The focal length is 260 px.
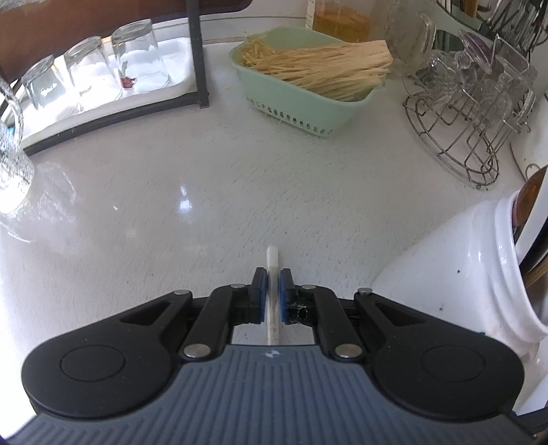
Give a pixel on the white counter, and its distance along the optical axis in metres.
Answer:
[171, 191], 0.204 metres

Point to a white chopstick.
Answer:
(273, 263)

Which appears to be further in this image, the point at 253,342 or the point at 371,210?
the point at 371,210

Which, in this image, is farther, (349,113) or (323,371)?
(349,113)

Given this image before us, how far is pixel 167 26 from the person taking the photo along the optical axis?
0.894 ft

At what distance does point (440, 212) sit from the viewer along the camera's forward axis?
0.715 ft

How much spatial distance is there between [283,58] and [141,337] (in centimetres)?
24.1

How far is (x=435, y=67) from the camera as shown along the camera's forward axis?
21.5cm

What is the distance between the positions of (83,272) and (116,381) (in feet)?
0.555

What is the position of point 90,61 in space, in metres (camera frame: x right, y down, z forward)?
(-0.209, -0.177, 0.195)

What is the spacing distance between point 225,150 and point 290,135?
0.212 ft

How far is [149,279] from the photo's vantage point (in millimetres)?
169

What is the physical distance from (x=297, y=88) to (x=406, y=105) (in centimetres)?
19.7

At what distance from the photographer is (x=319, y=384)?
0.161ft

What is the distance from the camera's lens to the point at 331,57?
0.200 metres

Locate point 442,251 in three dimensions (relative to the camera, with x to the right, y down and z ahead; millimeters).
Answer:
(76, 16, 97)

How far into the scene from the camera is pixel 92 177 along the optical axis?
20.5cm

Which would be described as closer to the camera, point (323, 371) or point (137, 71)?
point (323, 371)

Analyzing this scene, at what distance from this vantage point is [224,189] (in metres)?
0.209
